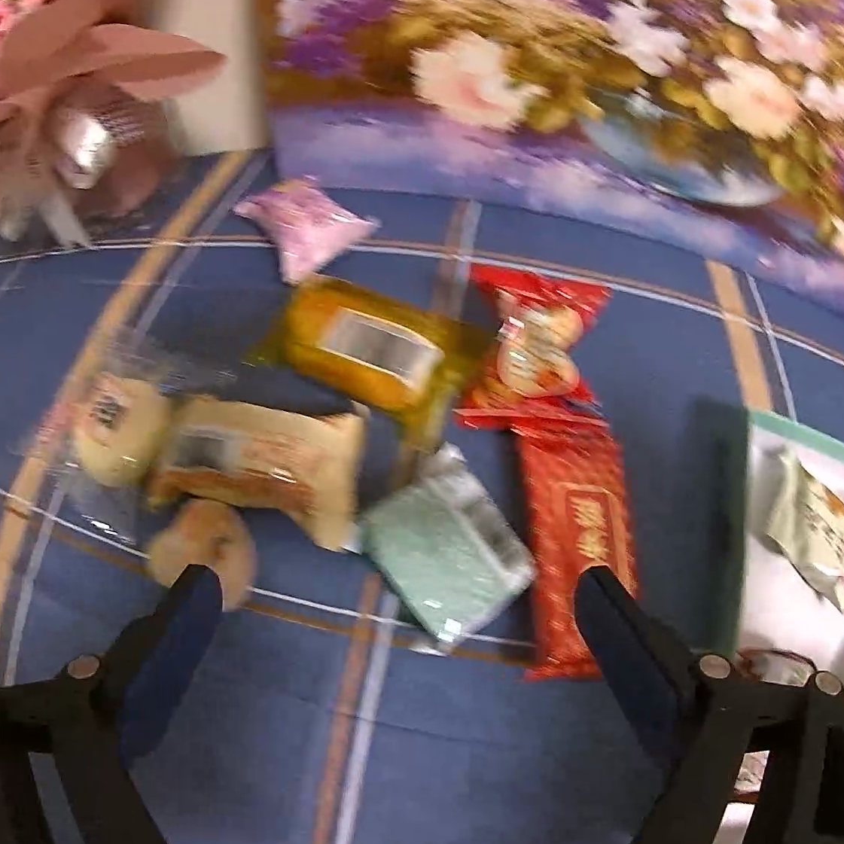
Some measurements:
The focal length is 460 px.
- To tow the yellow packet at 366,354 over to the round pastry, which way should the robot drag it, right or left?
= left
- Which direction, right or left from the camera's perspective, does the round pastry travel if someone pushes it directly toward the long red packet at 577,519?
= right
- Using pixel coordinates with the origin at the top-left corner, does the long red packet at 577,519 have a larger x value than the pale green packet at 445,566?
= yes
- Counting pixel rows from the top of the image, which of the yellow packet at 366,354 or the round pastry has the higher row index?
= the round pastry
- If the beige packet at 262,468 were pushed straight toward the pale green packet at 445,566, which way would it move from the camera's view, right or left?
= right
